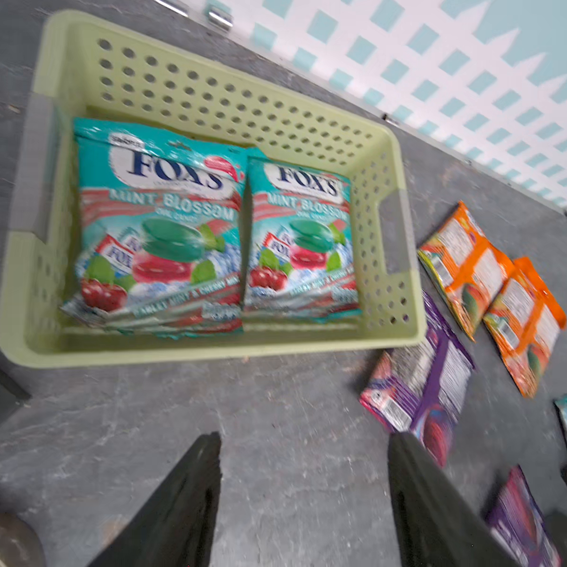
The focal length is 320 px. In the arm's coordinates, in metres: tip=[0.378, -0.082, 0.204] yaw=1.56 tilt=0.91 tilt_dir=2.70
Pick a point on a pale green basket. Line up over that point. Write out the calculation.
Pale green basket: pixel (107, 73)
Going straight down, the gripper lands at: (186, 415)
Gap right in the image ≈ -0.093 m
Gap up in the image ≈ 0.231 m
Image right, in the arm's axes = (cos(yaw), sin(yaw)) = (cos(1.56), sin(1.56)) = (0.011, 1.000)
Image up, in the arm's axes = (-sin(yaw), cos(yaw)) = (-1.000, 0.011)
Move = gap right × image right + gap up × image up = -0.093 × (0.011, 1.000) + 0.231 × (-1.000, 0.011) = (-0.232, -0.090) m
New position = tip + move = (0.378, -0.082) + (-0.232, -0.090) = (0.146, -0.172) m
Distance to move = √((-0.232)² + (-0.090)²) = 0.249 m
Lined up before moving (within 0.02 m)? 0.249 ≥ 0.02, so no
